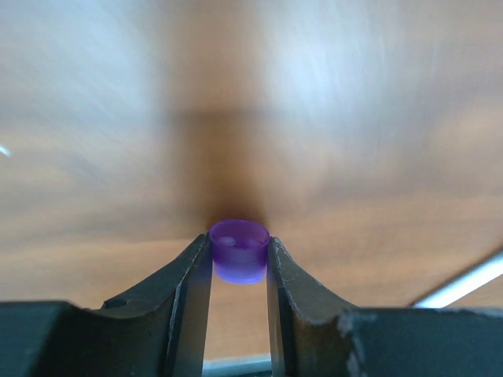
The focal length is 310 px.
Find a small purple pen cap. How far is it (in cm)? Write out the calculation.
Position in the image: (239, 250)
Edge pixels: (239, 220), (239, 283)
Apparent span = 283 - 220 = 63 px
Physical span ≈ 3.0 cm
Depth = focal length × physical span / apparent span = 310 × 3.0 / 63 = 14.8 cm
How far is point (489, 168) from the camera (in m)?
0.154
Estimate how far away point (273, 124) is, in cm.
12.5
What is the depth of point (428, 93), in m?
0.126
